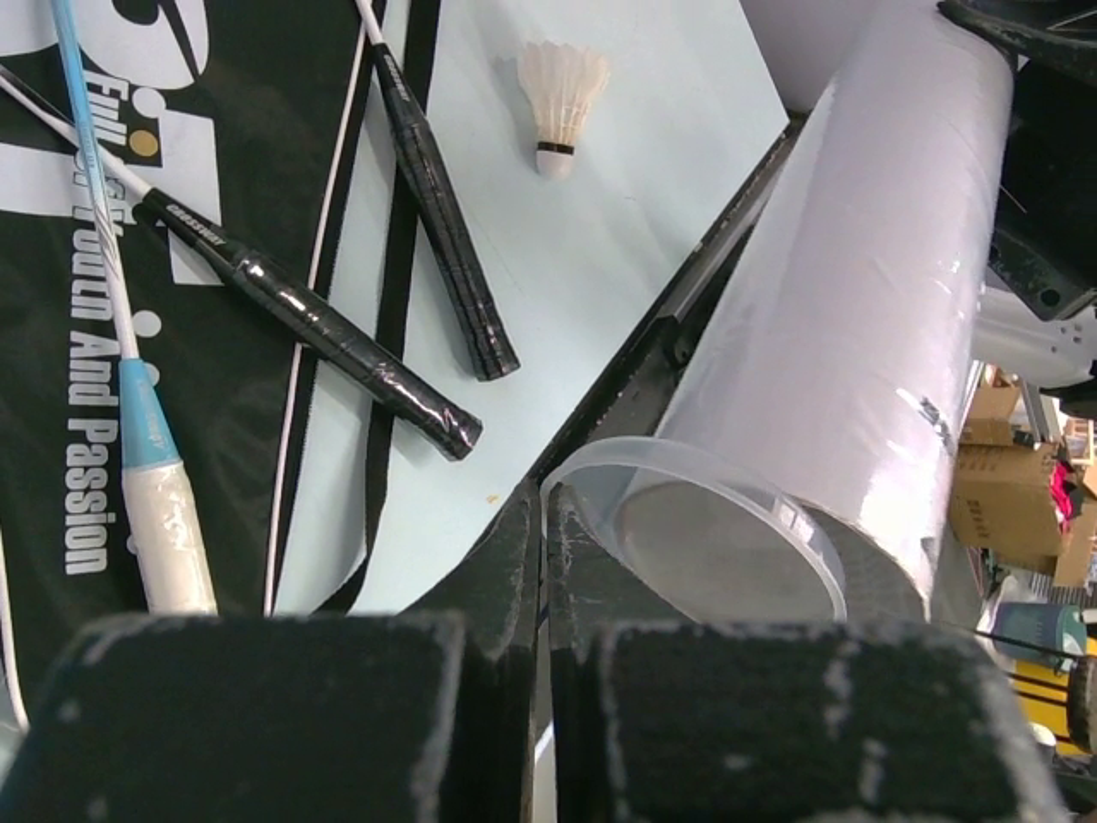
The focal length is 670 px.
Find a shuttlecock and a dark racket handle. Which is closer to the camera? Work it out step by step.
Shuttlecock: at (561, 78), depth ≈ 44.7 cm
Dark racket handle: at (420, 163), depth ≈ 39.5 cm
Compare the depths: 39.5 < 44.7
Closer to the camera: dark racket handle
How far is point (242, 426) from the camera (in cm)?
33.8
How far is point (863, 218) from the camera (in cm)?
17.3
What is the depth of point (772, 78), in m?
0.703
